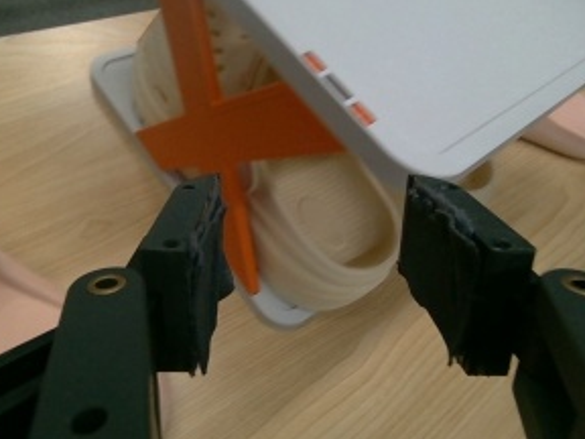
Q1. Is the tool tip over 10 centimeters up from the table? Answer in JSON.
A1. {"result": true}

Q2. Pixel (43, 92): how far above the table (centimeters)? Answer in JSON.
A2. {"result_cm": 0.0}

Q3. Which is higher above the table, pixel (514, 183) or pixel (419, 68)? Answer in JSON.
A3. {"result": "pixel (419, 68)"}

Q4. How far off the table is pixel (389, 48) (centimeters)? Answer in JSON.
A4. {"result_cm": 17.1}

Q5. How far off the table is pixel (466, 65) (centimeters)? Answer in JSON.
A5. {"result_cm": 17.1}

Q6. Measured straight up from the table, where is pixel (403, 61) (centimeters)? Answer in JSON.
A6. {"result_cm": 17.1}

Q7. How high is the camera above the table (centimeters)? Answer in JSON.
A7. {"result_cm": 26.9}

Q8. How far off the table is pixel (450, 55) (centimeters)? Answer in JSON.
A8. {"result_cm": 17.1}

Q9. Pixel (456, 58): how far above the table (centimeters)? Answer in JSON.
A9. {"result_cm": 17.1}

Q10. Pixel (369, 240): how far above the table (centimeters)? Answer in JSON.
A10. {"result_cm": 4.6}

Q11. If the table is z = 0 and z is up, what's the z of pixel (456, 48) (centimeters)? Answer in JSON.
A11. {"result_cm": 17.1}

